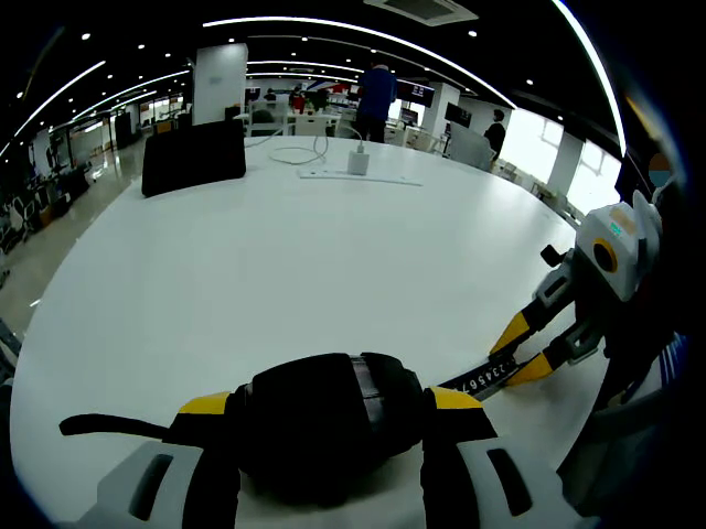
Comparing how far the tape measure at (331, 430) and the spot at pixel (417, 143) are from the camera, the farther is the spot at pixel (417, 143).
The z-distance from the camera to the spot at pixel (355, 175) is 18.8 inches.
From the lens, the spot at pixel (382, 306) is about 8.3 inches away.
